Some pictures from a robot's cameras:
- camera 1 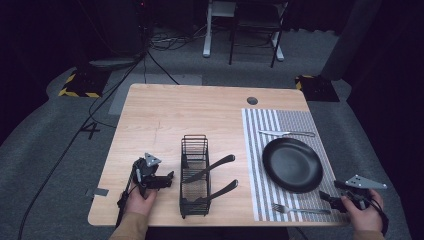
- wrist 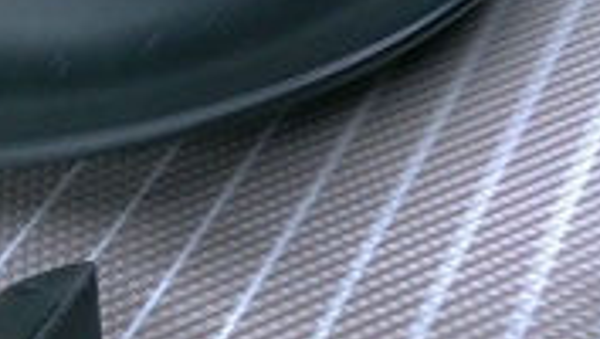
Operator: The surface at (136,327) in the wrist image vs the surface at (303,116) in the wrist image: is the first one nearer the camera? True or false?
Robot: true
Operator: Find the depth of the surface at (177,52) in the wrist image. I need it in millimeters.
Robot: 130 millimeters
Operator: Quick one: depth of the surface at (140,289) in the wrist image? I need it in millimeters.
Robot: 112 millimeters
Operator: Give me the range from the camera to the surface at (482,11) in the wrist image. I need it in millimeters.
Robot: 147 millimeters
